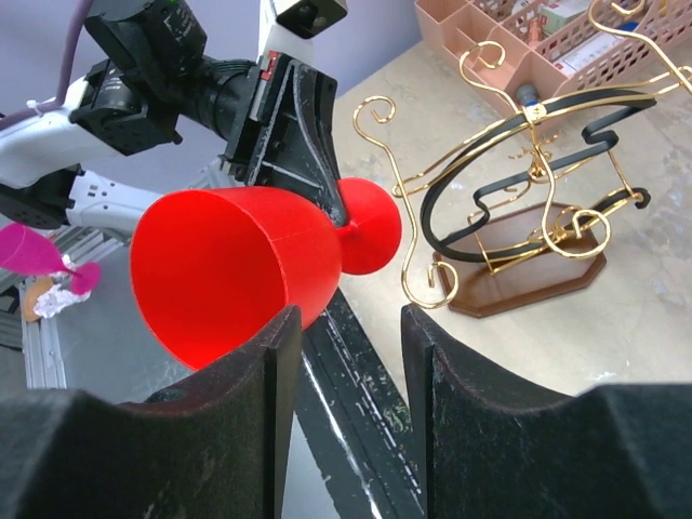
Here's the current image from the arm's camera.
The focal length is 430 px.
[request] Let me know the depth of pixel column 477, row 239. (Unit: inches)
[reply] I'd estimate 23 in.
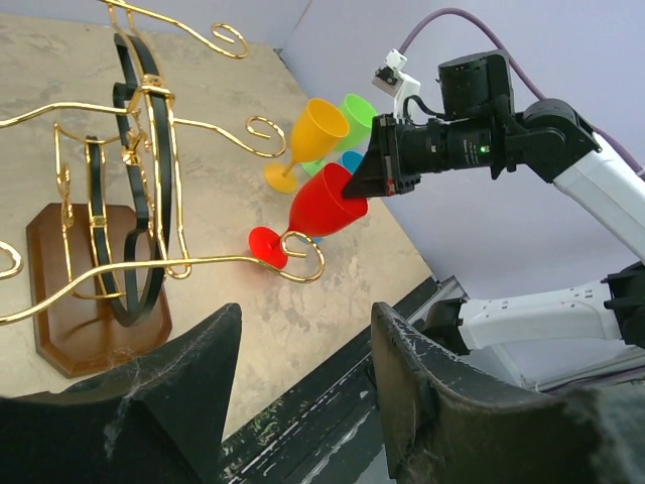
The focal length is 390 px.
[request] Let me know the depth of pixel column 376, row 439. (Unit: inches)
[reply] I'd estimate 23 in.
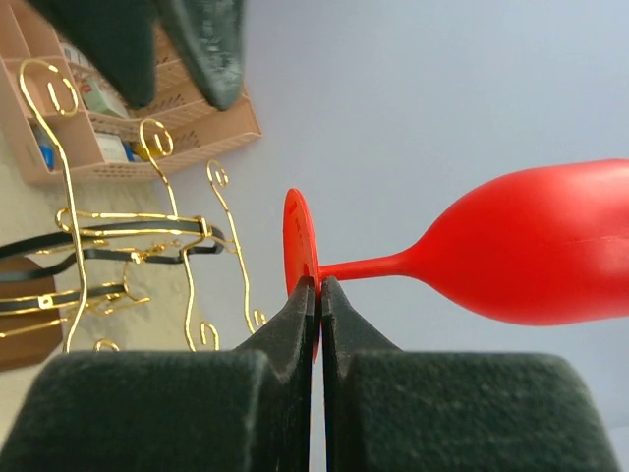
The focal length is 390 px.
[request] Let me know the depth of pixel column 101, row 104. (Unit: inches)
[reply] I'd estimate 26 in.
